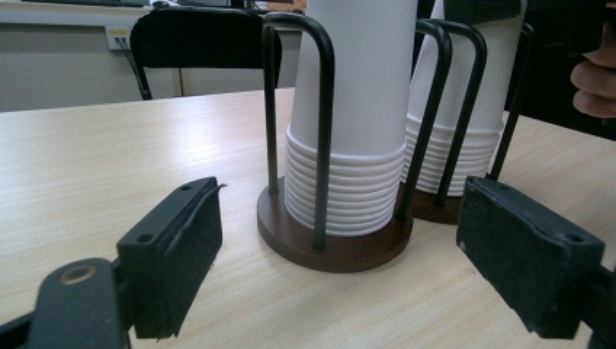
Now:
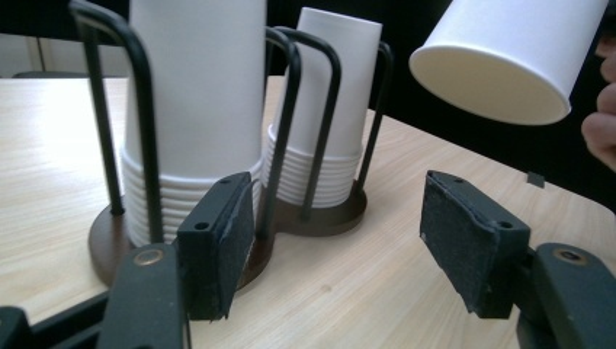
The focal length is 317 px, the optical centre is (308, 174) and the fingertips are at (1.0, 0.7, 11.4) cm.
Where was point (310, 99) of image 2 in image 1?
[453, 85]
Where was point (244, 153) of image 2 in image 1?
[392, 137]
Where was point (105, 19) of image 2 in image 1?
[298, 20]
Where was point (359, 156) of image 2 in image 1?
[496, 141]
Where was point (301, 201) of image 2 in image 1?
[436, 188]
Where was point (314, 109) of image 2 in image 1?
[453, 96]
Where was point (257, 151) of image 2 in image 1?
[402, 137]
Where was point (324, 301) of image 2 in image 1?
[471, 283]
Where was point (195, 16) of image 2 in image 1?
[365, 12]
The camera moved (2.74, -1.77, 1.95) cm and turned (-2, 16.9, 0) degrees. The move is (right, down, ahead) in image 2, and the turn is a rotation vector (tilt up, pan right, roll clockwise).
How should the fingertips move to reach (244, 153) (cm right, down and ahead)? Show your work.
Match in image 1: (392, 137)
Lens distortion: small
Corrected for the turn = (392, 137) rotated by (2, -16.9, 0) degrees = (297, 127)
Disparity in x = 297 - 244 = 53 px
Pixels from centre = 297 - 308 = -11 px
Depth = (focal length · move right - pixels from centre · move ahead) / disparity = (317 · 2.74 - (-11) · 1.95) / 53 = (868.58 - (-21.45)) / 53 = 890.03 / 53 = 16.8 cm
Right of the camera = (x - centre x) · depth / focal length = (244 - 308) · 16.8 / 317 = -3.4 cm
Down from the camera = (y - centre y) · depth / focal length = (153 - 174) · 16.8 / 317 = -1.1 cm
Offset = (right, down, depth) - fingertips = (-3.4, -1.1, 16.8) - (1.0, 0.7, 11.4) = (-4.4, -1.8, 5.4) cm
Between the fingers? no
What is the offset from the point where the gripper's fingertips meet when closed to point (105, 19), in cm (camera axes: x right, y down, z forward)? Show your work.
Match in image 1: (298, 20)
Lens distortion: small
Corrected for the turn = (298, 20) rotated by (2, -16.9, 0) degrees = (200, -3)
Disparity in x = 200 - 105 = 95 px
Pixels from centre = 200 - 308 = -108 px
Depth = (focal length · move right - pixels from centre · move ahead) / disparity = (317 · 2.74 - (-108) · 1.95) / 95 = (868.58 - (-210.6)) / 95 = 1079.18 / 95 = 11.4 cm
Right of the camera ≈ -7.4 cm
Down from the camera ≈ -5.7 cm
Offset = (right, down, depth) - fingertips = (-7.4, -5.7, 11.4) - (1.0, 0.7, 11.4) = (-8.4, -6.4, 0.0) cm
Between the fingers? no
